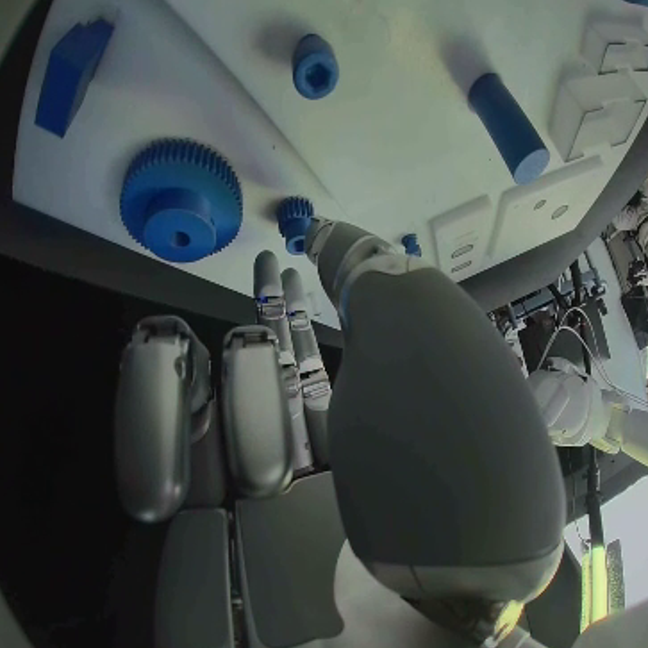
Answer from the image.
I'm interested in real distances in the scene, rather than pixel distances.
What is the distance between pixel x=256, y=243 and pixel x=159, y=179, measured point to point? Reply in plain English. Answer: From pixel x=256, y=243 to pixel x=159, y=179 it is 7.9 centimeters.
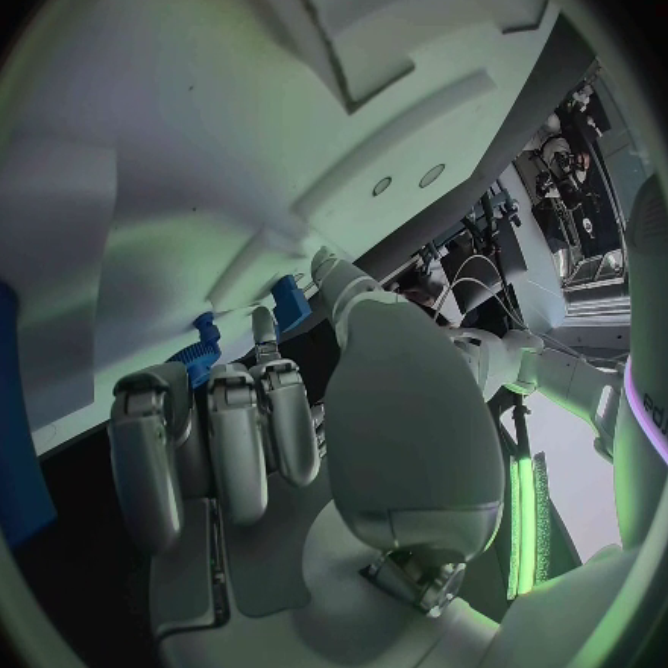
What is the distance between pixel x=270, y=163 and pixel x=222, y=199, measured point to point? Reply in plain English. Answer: From pixel x=270, y=163 to pixel x=222, y=199 it is 2.0 centimeters.
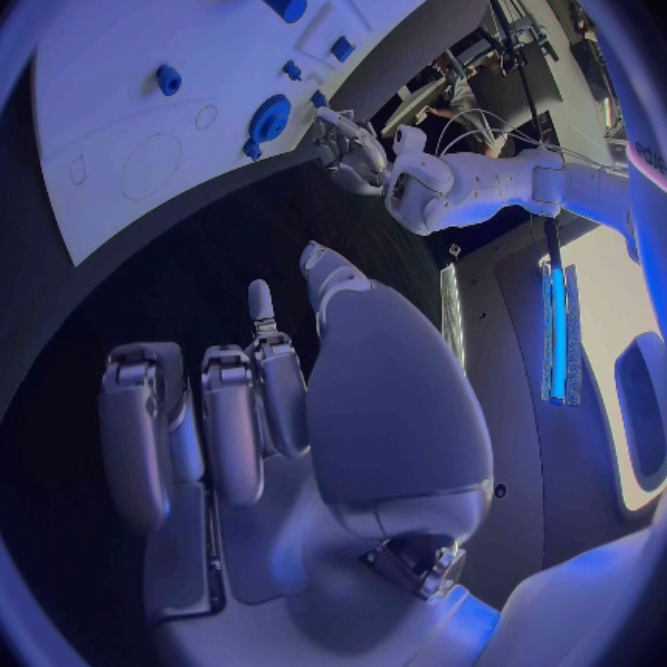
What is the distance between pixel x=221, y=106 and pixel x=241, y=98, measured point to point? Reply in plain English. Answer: From pixel x=221, y=106 to pixel x=241, y=98 it is 2.6 centimeters.
